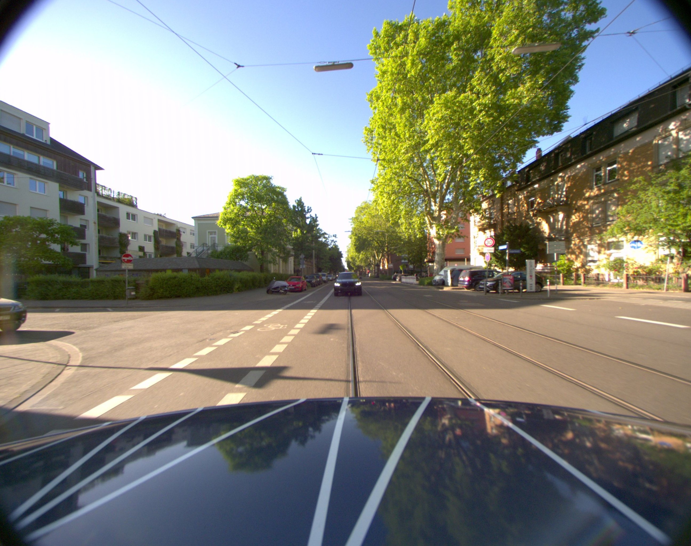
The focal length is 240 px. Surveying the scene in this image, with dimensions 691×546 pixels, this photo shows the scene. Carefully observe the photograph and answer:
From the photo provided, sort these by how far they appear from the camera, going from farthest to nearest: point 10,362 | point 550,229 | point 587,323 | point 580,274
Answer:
point 550,229, point 580,274, point 587,323, point 10,362

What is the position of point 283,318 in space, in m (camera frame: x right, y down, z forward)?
(-2.43, 1.63, 9.29)

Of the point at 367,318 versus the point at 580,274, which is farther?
the point at 580,274

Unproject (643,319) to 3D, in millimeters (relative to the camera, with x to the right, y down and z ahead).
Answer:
(9707, 1421, 7953)

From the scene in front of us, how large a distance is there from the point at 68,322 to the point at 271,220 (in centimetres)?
2226

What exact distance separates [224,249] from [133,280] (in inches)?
477

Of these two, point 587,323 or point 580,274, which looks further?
point 580,274

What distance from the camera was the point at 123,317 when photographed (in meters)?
10.5

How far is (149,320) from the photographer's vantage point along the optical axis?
9687 millimetres

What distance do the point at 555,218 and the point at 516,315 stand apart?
25196mm

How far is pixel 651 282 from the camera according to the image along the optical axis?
58.5 feet

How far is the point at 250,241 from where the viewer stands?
26292 mm

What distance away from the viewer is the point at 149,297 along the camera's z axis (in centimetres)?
1618

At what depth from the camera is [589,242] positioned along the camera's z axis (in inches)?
889

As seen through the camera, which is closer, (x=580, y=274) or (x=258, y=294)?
(x=258, y=294)

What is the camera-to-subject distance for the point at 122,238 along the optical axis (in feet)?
113

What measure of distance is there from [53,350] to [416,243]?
55617 mm

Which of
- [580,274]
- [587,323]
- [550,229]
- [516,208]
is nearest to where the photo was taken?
[587,323]

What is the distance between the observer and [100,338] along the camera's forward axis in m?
7.02

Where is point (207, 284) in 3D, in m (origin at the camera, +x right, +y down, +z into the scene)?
(-10.00, 0.63, 17.34)

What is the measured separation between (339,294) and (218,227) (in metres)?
25.1

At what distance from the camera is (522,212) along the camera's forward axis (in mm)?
31144

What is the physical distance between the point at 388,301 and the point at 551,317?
24.1ft
